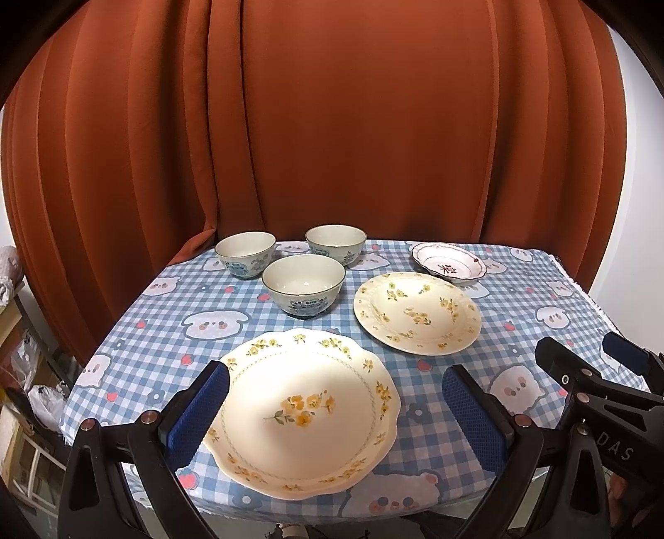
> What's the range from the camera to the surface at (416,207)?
The distance from the camera to the surface at (416,207) is 60.9 centimetres.
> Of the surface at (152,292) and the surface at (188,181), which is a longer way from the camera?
Of the surface at (152,292) and the surface at (188,181), the one with the larger depth is the surface at (188,181).
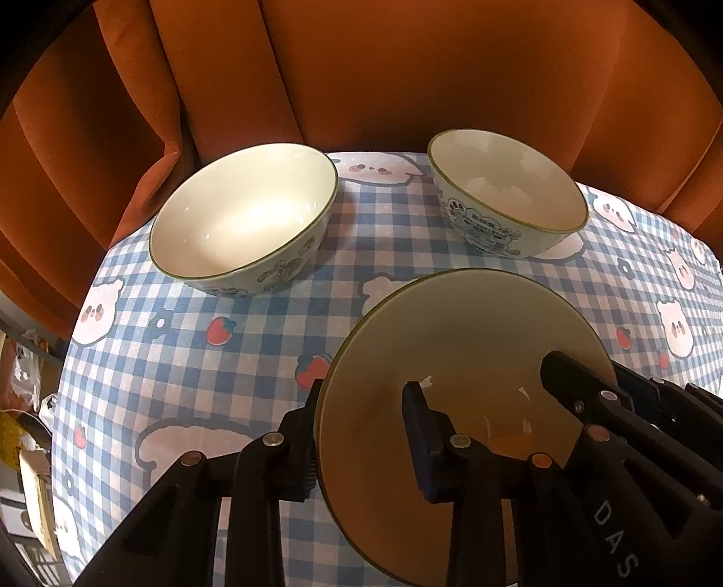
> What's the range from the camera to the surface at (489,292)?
The distance from the camera to the surface at (489,292) is 11.1 centimetres.
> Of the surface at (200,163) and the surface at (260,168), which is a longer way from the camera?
Of the surface at (200,163) and the surface at (260,168), the one with the larger depth is the surface at (200,163).
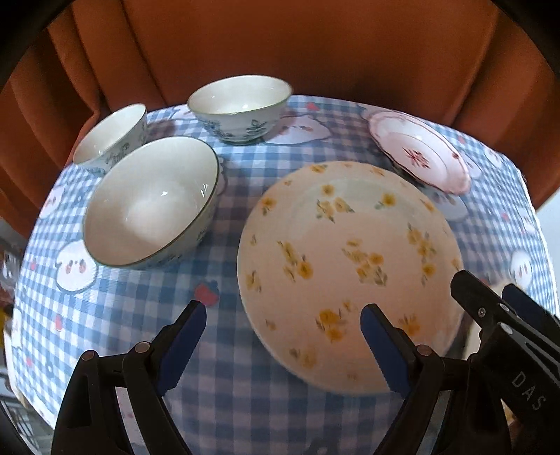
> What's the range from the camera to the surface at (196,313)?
The distance from the camera to the surface at (196,313) is 9.7 centimetres.
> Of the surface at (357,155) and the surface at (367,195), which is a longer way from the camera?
Of the surface at (357,155) and the surface at (367,195), the one with the larger depth is the surface at (357,155).
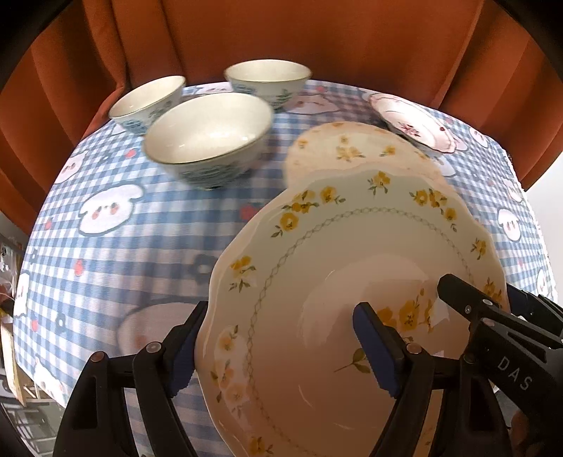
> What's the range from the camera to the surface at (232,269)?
The distance from the camera to the surface at (232,269) is 9.3 centimetres.
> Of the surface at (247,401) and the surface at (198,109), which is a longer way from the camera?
Of the surface at (247,401) and the surface at (198,109), the one with the larger depth is the surface at (198,109).
